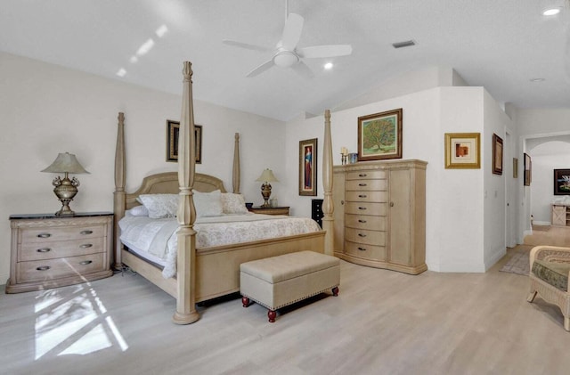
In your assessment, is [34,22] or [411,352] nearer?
[411,352]

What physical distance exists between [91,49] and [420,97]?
4.36 m

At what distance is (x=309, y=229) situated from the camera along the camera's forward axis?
11.4ft

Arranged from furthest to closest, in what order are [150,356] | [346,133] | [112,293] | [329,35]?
1. [346,133]
2. [329,35]
3. [112,293]
4. [150,356]

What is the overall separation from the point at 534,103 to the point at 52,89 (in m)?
7.89

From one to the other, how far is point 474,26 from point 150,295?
4.62 m

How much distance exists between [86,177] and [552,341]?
506 centimetres

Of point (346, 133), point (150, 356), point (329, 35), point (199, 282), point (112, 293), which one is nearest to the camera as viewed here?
point (150, 356)

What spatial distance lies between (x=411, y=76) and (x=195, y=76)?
3.43m

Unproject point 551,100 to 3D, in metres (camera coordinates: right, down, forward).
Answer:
(4.78, -1.56, 5.18)

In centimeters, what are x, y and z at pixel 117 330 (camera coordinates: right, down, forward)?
(-131, 112, 226)

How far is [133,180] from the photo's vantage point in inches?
165

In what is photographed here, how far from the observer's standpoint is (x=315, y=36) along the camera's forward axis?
3.58 m

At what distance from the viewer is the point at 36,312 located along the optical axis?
2582 millimetres

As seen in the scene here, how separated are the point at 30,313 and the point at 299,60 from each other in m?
3.40

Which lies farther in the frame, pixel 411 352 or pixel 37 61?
pixel 37 61

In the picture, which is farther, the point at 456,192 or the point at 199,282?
the point at 456,192

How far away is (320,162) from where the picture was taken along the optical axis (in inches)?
222

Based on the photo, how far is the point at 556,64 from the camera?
153 inches

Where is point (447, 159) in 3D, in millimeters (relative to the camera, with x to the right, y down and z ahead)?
(2269, -385, 4039)

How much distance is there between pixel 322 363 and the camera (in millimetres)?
1861

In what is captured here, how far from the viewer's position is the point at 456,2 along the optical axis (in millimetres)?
2924

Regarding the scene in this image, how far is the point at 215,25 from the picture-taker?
127 inches
